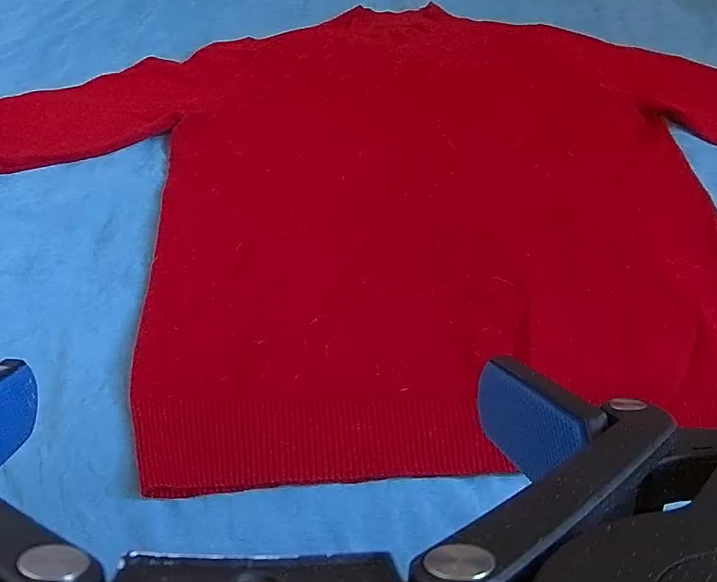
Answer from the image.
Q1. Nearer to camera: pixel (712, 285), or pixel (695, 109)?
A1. Pixel (712, 285).

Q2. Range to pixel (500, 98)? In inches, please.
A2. 24.1 inches.

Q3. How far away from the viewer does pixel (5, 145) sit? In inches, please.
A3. 21.4 inches.

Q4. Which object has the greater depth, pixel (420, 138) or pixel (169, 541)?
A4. Pixel (420, 138).

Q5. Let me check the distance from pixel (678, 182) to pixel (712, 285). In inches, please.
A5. 4.6 inches.

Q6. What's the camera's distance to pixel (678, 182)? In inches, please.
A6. 21.0 inches.

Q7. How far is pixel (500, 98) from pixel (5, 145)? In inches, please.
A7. 18.0 inches.

